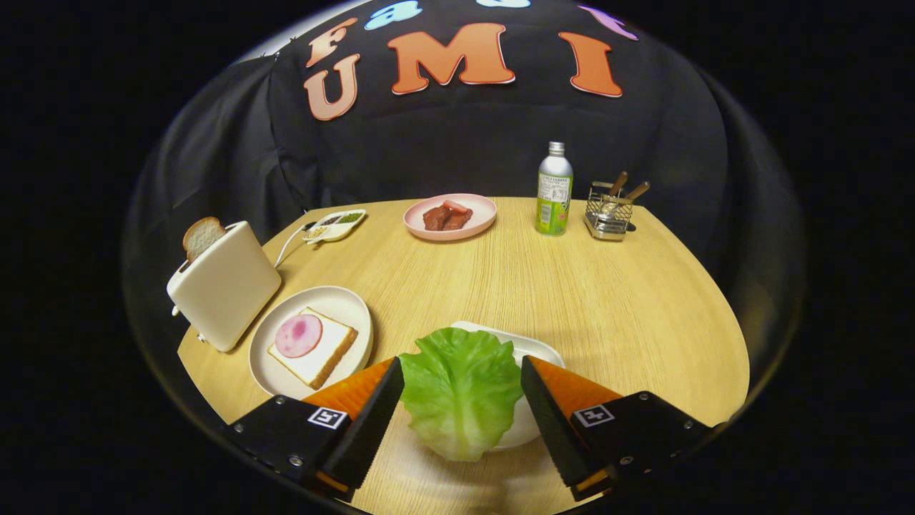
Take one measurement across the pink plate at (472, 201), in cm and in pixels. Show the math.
Real size ≈ 20.0 cm
Edges: (404, 221), (495, 212)
Apparent size = √((495 − 404)² + (221 − 212)²) = 91 px
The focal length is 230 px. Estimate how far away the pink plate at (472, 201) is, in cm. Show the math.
Depth = focal length × real size ÷ apparent size = 230 × 20.0 ÷ 91 = 50.5 cm
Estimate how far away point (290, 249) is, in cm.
47.9
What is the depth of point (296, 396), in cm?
17.1
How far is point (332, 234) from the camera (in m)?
0.49
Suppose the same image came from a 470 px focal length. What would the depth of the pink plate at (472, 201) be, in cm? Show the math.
Depth = focal length × real size ÷ apparent size = 470 × 20.0 ÷ 91 = 103.3 cm
